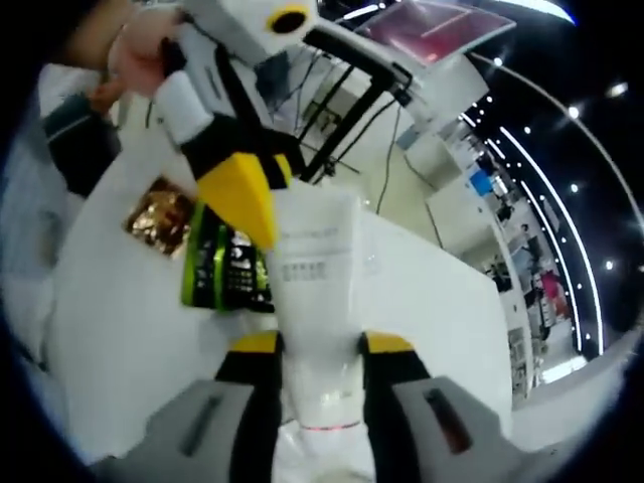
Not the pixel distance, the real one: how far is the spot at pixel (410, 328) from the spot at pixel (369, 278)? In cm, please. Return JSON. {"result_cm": 9.2}
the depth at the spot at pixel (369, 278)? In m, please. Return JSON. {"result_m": 0.245}
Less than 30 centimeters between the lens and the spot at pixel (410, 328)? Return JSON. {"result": true}
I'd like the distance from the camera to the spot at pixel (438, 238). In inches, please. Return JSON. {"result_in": 95.1}
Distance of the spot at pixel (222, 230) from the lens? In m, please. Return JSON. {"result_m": 0.168}
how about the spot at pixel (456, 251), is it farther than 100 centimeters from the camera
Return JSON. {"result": true}
